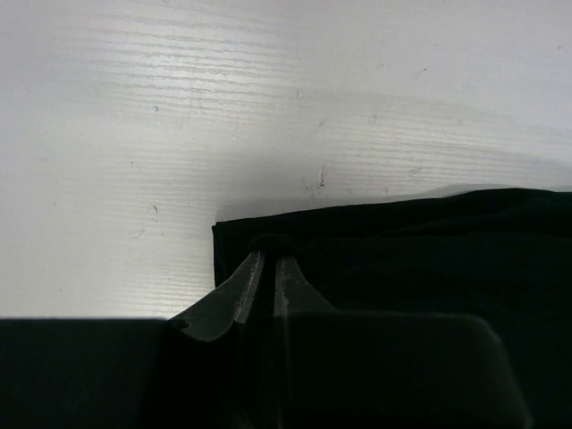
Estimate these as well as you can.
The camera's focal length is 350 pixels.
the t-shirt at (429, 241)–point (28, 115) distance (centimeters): 24.1
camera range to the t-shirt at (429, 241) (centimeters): 22.6
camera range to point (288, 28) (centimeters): 18.4
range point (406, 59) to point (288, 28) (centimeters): 6.9
